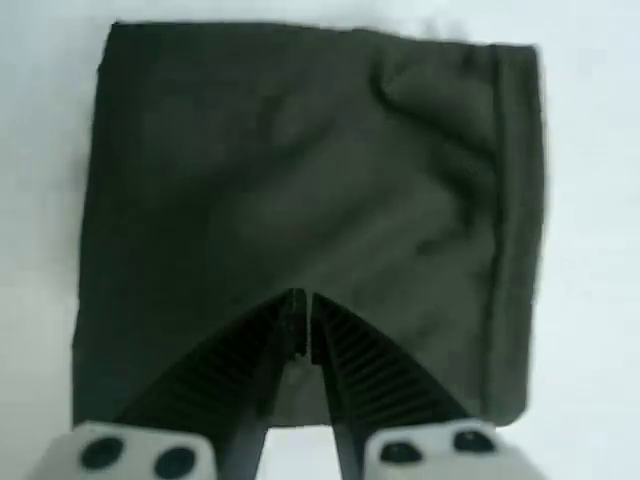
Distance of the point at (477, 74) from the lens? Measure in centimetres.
20.4cm

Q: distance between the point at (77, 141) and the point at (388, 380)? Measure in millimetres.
206mm

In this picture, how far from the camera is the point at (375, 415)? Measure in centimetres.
8.6cm

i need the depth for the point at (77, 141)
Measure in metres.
0.227m

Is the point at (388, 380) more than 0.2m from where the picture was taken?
no

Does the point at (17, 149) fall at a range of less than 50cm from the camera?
yes

